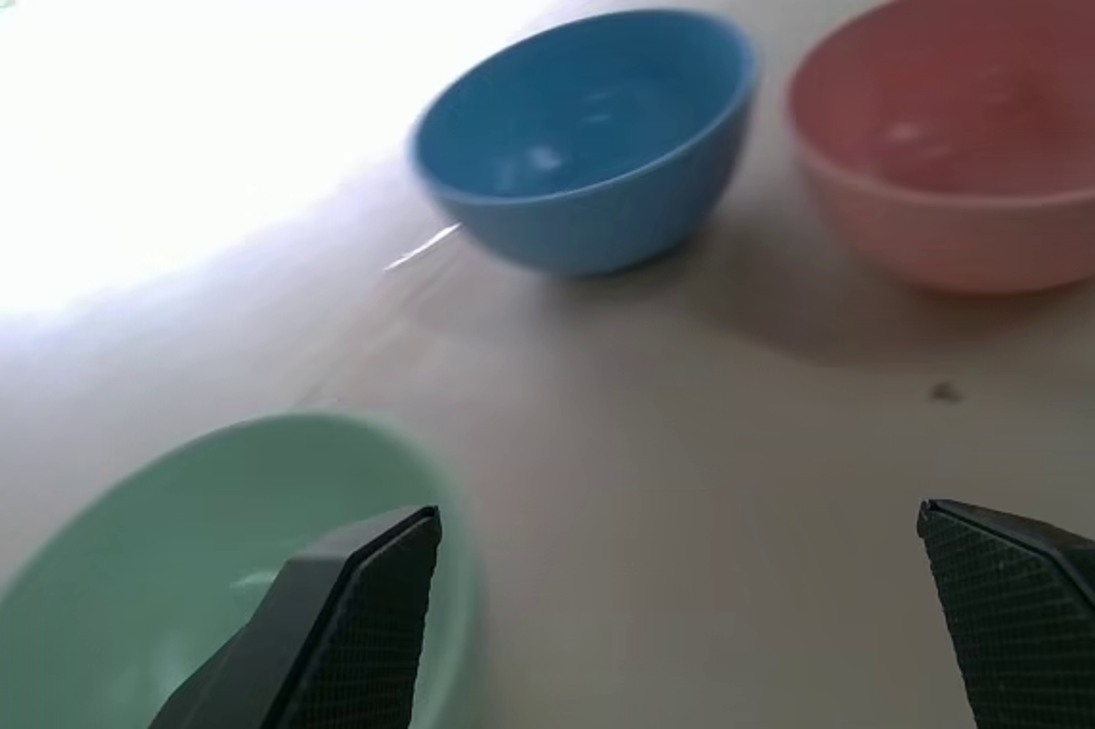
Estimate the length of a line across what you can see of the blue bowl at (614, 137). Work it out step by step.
Real size ≈ 11.1 cm
Endpoints: (442, 206), (755, 81)
Apparent size = √((755 - 442)² + (206 - 81)²) = 337 px
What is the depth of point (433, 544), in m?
0.100
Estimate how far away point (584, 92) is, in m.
0.316
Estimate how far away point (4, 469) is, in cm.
32.4
